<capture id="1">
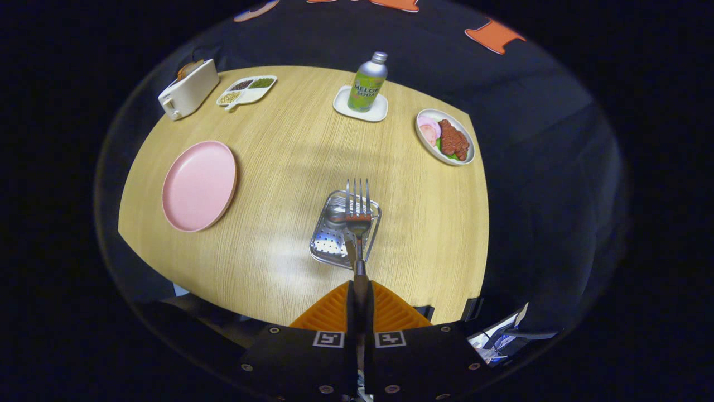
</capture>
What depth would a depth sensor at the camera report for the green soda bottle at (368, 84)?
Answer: Around 0.283m
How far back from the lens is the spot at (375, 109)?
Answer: Around 0.397m
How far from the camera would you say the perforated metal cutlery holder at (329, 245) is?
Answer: Around 0.297m
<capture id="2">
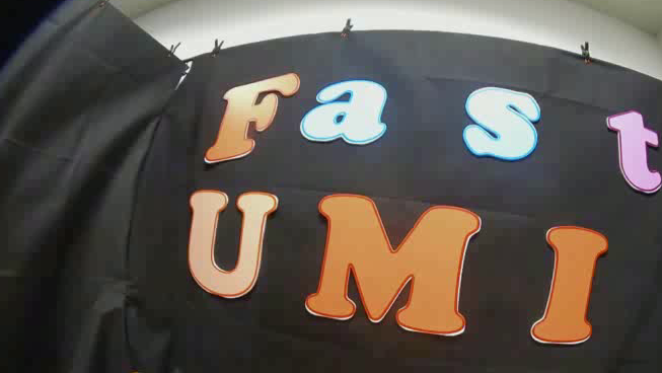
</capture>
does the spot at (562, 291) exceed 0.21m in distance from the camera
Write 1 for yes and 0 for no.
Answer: 1
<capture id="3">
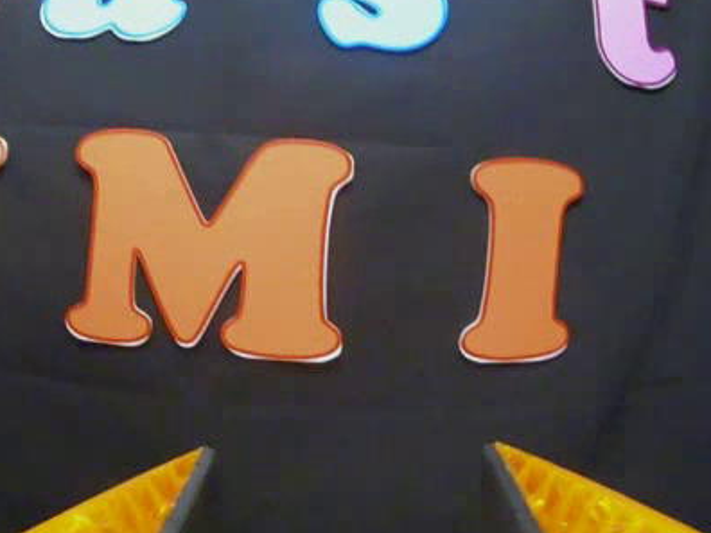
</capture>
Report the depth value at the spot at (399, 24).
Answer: Around 0.713m
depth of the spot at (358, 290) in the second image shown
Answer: Around 0.667m
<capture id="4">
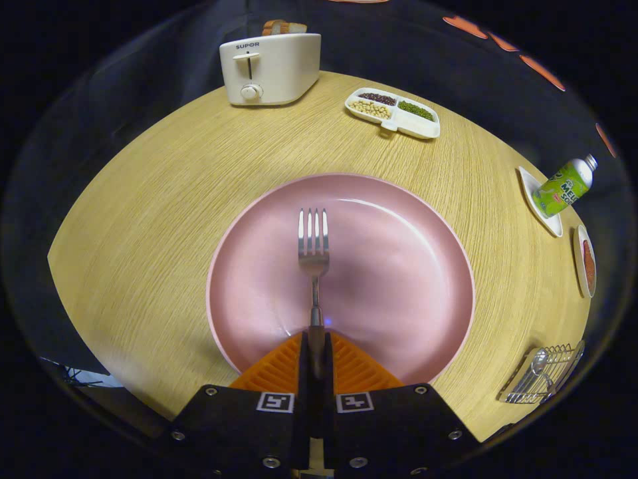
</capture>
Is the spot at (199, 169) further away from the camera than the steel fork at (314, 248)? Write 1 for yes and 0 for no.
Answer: 1
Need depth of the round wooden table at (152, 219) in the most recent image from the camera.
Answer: Around 0.190m
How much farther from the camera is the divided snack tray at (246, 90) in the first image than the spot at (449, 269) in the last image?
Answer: 0.159m
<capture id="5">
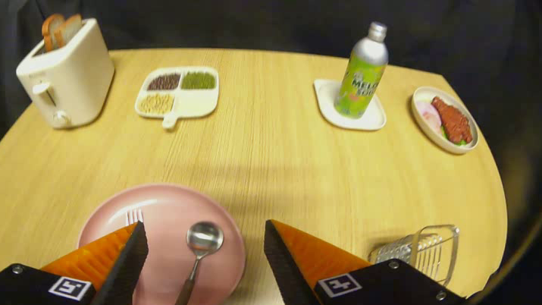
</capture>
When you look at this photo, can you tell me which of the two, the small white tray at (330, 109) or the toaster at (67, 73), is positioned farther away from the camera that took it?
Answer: The small white tray
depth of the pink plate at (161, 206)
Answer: Around 0.298m
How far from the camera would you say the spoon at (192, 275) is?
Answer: Around 0.248m
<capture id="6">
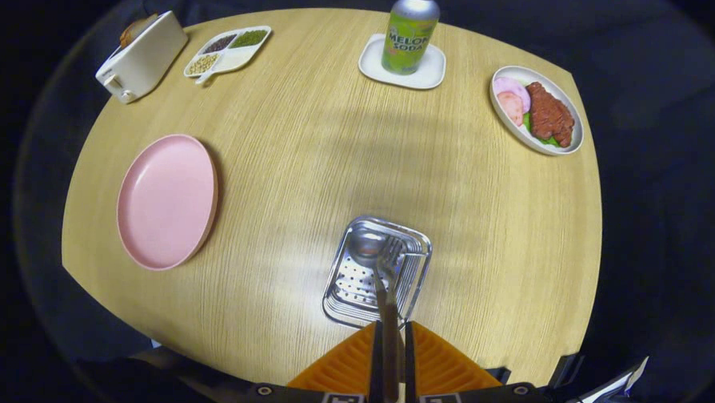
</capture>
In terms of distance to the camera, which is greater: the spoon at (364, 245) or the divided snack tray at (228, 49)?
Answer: The divided snack tray
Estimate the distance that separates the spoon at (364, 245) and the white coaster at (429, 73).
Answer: Around 0.317m
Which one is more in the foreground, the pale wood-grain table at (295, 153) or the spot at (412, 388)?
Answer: The spot at (412, 388)
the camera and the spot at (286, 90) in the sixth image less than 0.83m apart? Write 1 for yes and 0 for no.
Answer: 1
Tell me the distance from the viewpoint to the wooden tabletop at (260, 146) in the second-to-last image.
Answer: Around 0.400m
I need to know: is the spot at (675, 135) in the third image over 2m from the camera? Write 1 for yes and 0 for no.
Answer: 0
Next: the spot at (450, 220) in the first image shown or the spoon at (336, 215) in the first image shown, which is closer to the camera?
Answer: The spoon at (336, 215) in the first image shown
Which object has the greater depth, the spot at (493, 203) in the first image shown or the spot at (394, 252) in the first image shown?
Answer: The spot at (493, 203) in the first image shown
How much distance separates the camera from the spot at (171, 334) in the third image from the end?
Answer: Around 0.141m
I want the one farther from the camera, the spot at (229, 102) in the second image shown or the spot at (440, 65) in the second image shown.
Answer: The spot at (229, 102) in the second image shown
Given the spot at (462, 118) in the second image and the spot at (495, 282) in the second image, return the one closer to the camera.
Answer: The spot at (495, 282) in the second image
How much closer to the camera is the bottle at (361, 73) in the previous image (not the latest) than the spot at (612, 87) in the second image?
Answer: 0.288m
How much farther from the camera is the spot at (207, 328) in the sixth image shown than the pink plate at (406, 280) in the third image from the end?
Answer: 0.109m
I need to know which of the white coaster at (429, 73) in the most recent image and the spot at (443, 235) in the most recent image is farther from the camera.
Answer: The white coaster at (429, 73) in the most recent image
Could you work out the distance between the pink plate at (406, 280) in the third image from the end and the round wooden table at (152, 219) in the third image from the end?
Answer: Around 0.268m
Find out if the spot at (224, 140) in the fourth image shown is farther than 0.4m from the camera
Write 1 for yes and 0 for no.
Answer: 0
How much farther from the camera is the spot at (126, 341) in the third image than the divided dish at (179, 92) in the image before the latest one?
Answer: 0.237m
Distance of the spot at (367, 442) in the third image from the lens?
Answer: Around 0.709m
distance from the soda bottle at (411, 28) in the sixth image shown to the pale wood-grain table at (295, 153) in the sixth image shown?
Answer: Around 0.236m
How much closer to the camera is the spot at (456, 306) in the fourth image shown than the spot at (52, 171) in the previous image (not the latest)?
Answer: 0.158m
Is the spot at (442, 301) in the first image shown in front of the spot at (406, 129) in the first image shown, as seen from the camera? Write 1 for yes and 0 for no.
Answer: 1
